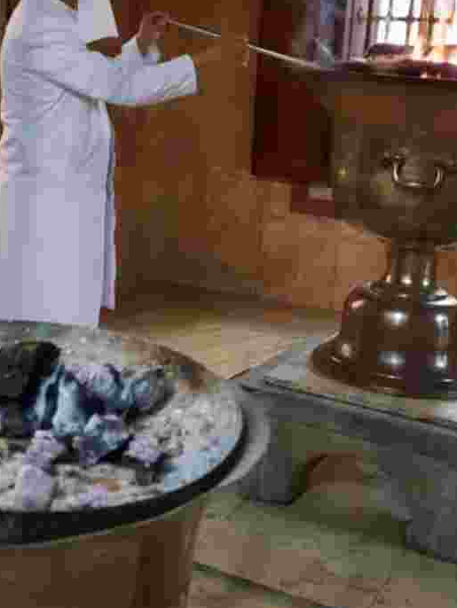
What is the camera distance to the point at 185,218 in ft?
16.4

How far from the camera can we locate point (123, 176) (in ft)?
16.0

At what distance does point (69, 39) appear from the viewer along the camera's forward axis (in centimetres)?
255

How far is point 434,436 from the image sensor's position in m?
2.09

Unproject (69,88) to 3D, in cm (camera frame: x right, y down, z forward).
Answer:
(-52, -70, 258)

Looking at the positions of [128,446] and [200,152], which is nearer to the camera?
[128,446]

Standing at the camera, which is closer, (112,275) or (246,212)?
(112,275)

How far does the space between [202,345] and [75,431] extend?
2.91 m

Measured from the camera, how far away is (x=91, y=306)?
2.92m

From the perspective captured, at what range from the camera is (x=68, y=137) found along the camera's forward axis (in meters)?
2.67

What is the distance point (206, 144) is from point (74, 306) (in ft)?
7.49

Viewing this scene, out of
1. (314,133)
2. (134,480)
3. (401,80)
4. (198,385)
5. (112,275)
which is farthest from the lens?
(314,133)

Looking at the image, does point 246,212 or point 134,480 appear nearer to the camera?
point 134,480

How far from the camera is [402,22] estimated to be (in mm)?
4661

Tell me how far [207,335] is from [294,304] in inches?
35.1

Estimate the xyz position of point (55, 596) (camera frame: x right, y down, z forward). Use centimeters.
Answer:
(-17, 29, 82)

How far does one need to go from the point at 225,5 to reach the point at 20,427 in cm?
413

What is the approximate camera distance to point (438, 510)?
2.14m

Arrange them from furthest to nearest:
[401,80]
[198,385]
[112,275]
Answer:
[112,275] > [401,80] > [198,385]

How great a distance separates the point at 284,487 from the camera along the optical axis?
2405 millimetres

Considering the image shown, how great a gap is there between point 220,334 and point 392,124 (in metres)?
2.15

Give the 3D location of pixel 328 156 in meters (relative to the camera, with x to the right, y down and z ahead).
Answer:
(0.55, -0.82, 4.41)

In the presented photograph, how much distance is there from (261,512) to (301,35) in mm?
2838
